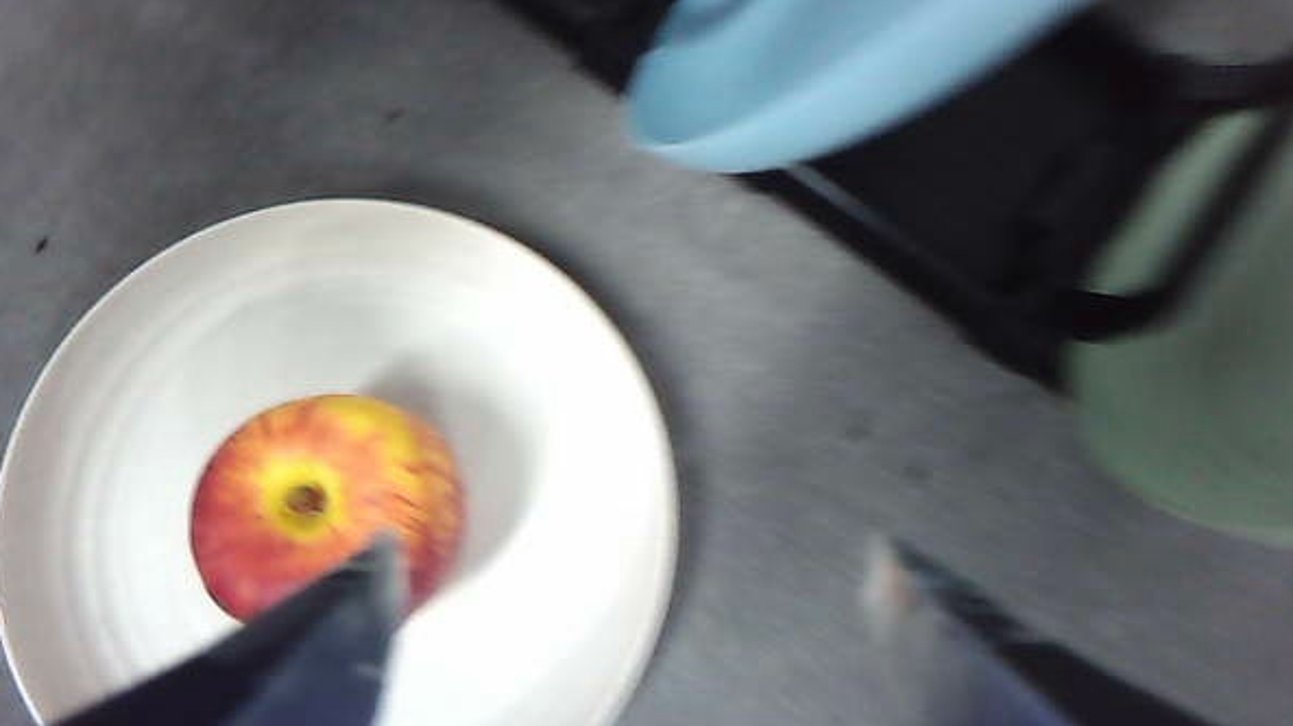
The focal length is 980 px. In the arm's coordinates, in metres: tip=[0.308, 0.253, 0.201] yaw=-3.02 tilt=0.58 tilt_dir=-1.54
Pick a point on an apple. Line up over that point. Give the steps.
Apple: at (325, 472)
Going straight down, the gripper lands at: (596, 574)
Offset right in the image ≈ -0.071 m
Offset up in the image ≈ 0.024 m
Image right, in the arm's axes = (cos(yaw), sin(yaw)) = (cos(-3.02), sin(-3.02)) = (-0.993, -0.121)
Image up, in the arm's axes = (-sin(yaw), cos(yaw)) = (0.121, -0.993)
Move = offset right · image right + offset up · image up = -0.071 · (-0.993, -0.121) + 0.024 · (0.121, -0.993) = (0.073, -0.015) m
Goal = tip + move = (0.308, 0.253) + (0.073, -0.015) = (0.381, 0.238) m
Length of the move = √(0.073² + (-0.015)²) = 0.075 m
Already lined up (within 0.02 m)? 0.075 ≥ 0.02, so no
